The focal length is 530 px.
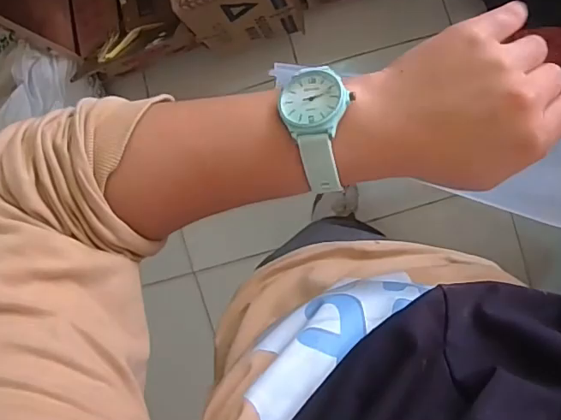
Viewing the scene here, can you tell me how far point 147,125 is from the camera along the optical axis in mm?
245

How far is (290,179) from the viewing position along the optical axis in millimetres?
247

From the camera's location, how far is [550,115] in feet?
0.757

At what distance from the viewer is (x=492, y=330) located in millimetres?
228

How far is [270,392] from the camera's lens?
0.686 feet

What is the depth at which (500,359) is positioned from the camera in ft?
0.734

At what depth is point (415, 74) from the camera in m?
0.236
